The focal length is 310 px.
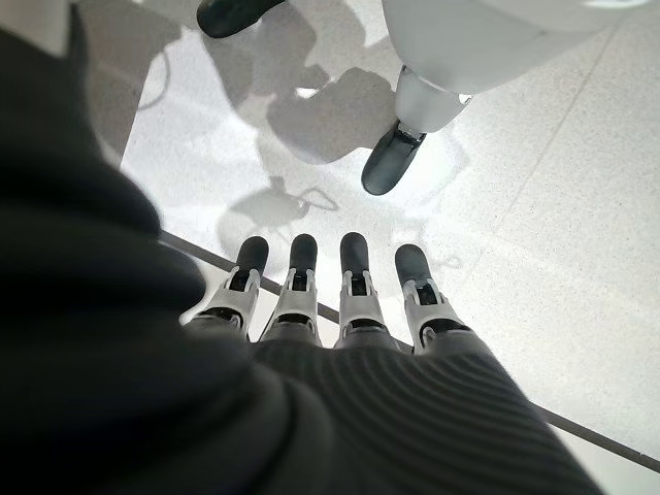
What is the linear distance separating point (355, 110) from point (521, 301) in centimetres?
44.9

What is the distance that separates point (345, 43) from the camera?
50.5 centimetres

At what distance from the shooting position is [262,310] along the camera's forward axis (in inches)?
17.83

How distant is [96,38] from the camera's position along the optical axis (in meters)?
0.545

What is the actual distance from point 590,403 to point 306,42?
32.72 inches

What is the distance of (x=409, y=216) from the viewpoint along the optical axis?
54.7 centimetres

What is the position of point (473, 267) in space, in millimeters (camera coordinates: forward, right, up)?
(551, 306, -32)

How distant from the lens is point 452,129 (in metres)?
0.515

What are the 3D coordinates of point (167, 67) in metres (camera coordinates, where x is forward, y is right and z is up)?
(0.541, -0.239, 0.322)

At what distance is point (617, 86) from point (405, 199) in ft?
1.224

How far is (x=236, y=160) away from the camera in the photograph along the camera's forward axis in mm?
561

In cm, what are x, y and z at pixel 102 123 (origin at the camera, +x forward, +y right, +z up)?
(57.3, -37.5, 23.7)

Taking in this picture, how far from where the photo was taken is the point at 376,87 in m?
0.512

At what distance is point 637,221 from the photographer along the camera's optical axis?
50.4 centimetres

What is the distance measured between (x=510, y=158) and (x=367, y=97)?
0.261 m

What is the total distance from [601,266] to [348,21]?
0.597 meters

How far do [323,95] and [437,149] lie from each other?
215 mm

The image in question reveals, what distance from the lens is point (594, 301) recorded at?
1.753ft
